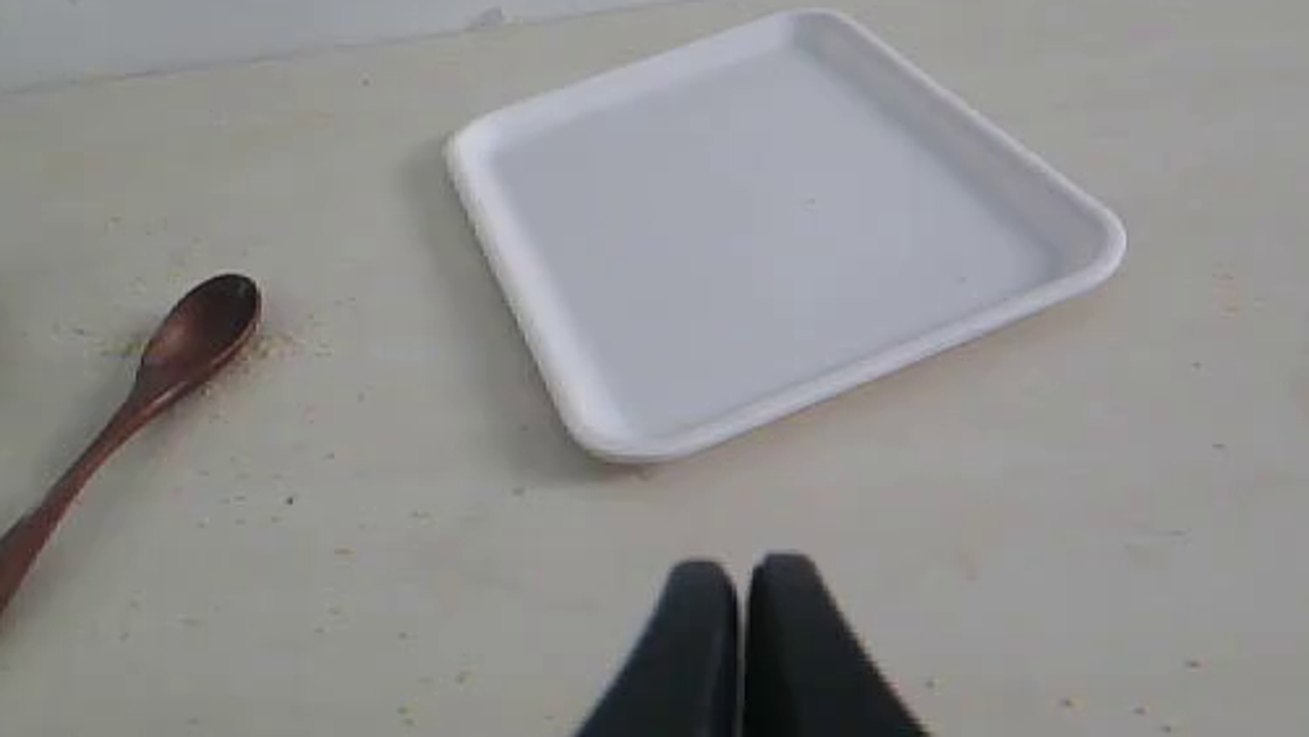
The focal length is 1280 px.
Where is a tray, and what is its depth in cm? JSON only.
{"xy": [779, 220], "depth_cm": 48.7}
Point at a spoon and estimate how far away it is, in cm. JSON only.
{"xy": [79, 479], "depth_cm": 41.9}
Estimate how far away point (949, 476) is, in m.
0.37
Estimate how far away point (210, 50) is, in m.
0.71
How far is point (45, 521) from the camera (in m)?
0.40
